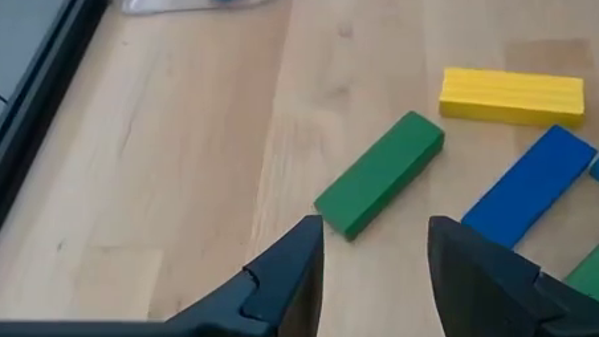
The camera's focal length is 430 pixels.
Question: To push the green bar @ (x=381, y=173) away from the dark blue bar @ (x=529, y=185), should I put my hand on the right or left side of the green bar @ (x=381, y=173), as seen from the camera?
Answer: right

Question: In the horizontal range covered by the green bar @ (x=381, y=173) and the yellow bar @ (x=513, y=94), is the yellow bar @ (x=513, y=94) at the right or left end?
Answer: right

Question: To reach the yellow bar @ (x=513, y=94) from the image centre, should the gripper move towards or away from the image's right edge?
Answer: towards

